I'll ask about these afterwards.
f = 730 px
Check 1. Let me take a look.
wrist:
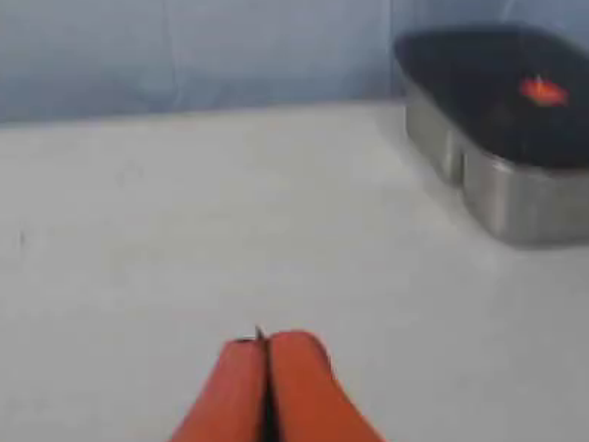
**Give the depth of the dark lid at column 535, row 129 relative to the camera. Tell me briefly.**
0.494 m.

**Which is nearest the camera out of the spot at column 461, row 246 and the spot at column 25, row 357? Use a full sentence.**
It looks like the spot at column 25, row 357 is nearer.

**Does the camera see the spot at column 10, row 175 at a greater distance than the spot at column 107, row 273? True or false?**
true

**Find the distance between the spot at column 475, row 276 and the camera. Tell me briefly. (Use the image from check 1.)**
Somewhere near 0.480 m.

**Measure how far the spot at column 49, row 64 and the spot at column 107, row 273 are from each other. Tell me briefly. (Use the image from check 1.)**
~0.290 m

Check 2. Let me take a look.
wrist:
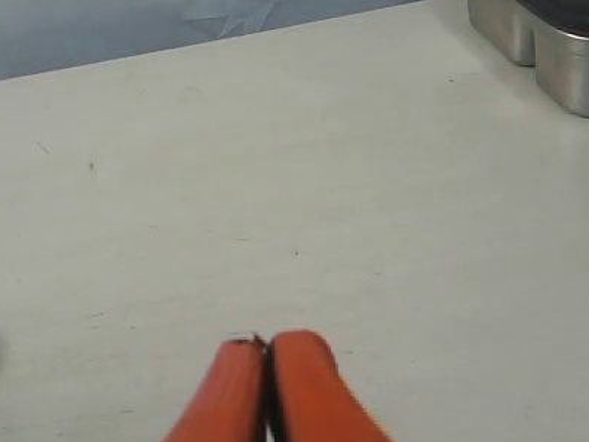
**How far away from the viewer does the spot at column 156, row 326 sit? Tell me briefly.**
Looks like 0.379 m.

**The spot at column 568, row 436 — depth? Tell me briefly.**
About 0.306 m.

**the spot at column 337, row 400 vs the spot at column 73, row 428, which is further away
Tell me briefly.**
The spot at column 73, row 428 is further away.

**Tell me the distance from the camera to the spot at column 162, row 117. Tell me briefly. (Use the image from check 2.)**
Roughly 0.557 m.

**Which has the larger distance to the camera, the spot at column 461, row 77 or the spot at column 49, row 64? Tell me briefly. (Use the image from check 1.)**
The spot at column 49, row 64 is farther.

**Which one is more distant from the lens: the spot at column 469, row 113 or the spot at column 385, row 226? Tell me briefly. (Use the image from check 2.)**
It's the spot at column 469, row 113.

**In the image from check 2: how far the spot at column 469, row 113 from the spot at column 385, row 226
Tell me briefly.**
About 0.136 m apart.

